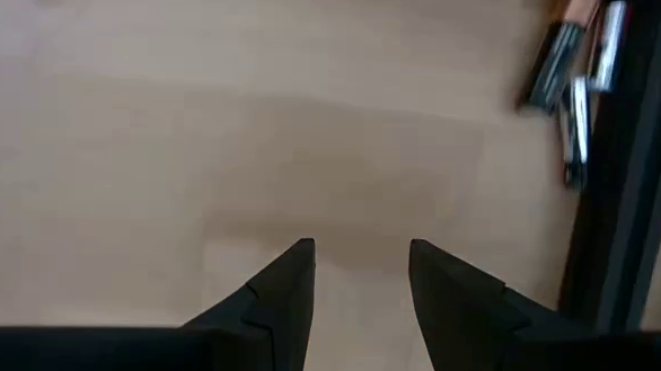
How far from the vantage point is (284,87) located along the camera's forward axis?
0.140 metres

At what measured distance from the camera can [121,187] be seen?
0.468 feet

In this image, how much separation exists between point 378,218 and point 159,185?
0.288 ft

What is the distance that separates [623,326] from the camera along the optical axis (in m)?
0.143

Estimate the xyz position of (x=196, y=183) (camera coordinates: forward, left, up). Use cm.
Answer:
(14.4, 5.3, 0.1)

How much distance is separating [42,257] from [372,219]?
0.437 ft

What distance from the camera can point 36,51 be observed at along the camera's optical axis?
0.442ft

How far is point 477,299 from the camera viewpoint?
6.9cm

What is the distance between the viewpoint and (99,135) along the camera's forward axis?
0.140 m

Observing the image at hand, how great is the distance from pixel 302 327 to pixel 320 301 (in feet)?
0.232

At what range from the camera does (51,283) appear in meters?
0.146

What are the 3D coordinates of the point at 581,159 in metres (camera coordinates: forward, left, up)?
(0.142, -0.098, 0.010)

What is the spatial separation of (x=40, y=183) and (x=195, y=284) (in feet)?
0.235

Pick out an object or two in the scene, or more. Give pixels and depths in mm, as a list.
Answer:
- dark frame rail [633,152]: 135 mm

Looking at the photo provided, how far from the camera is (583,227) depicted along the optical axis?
148mm
